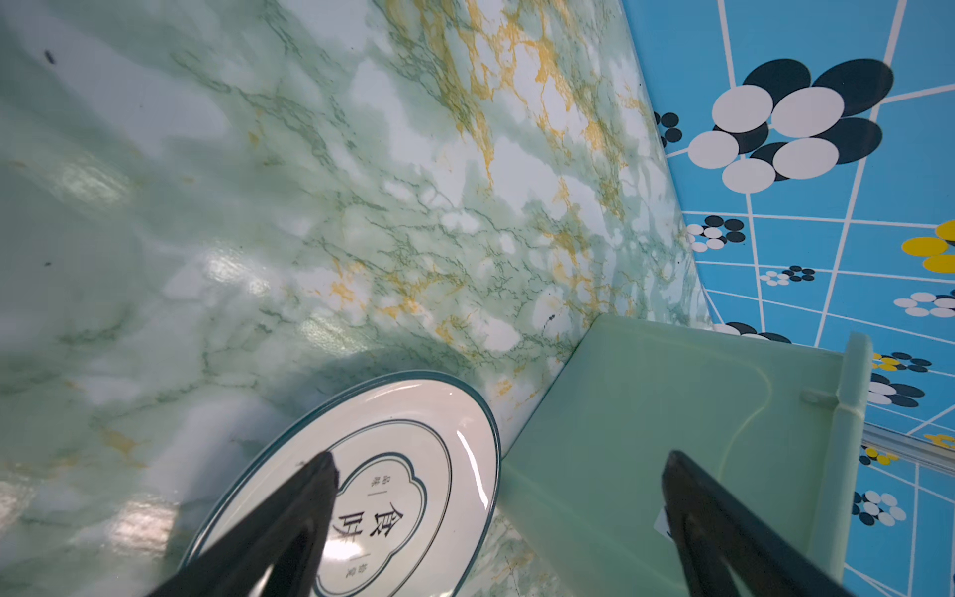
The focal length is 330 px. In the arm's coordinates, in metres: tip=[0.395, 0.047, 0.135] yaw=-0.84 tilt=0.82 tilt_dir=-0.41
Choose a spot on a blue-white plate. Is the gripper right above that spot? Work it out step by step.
Blue-white plate: pixel (406, 432)
Going straight down, the gripper lands at: (338, 355)
Gap right in the image ≈ 0.037 m
Gap up in the image ≈ -0.057 m
Image right, in the arm's axes = (cos(yaw), sin(yaw)) = (cos(-0.84), sin(-0.84)) = (0.667, -0.745)
Image up, in the arm's axes = (-sin(yaw), cos(yaw)) = (0.745, 0.667)
Move = gap right × image right + gap up × image up = 0.037 × (0.667, -0.745) + (-0.057) × (0.745, 0.667) = (-0.018, -0.066) m
New position = tip + move = (0.395, 0.047) + (-0.018, -0.066) = (0.377, -0.019) m
Distance to move = √((-0.018)² + (-0.066)²) = 0.068 m
Lined up (within 0.02 m)? 0.068 ≥ 0.02, so no
